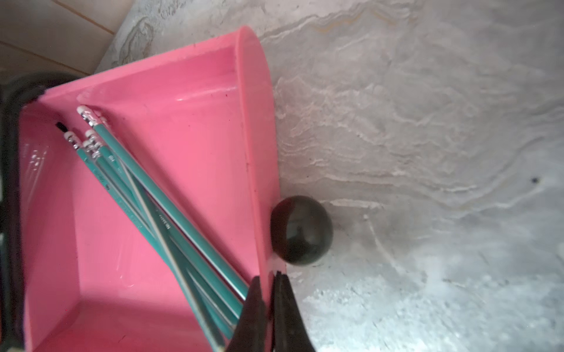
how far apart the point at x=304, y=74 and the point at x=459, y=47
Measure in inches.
2.6 in
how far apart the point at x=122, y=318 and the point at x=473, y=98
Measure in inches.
10.2 in
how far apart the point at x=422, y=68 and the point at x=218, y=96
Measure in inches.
4.2 in
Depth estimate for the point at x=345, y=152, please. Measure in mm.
105 mm
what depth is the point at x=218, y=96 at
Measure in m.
0.125 m
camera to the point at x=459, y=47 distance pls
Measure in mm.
82 mm
